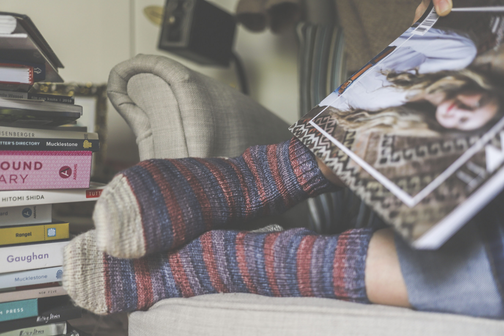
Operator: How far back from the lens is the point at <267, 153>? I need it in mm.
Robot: 566
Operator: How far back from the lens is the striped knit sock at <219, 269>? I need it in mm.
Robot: 488
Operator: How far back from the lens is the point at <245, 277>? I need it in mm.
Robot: 481
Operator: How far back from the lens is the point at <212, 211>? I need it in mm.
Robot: 504
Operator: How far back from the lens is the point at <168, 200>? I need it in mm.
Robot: 465
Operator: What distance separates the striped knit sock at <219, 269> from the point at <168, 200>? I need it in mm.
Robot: 89
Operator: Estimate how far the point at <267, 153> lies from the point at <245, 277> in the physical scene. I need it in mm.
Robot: 154
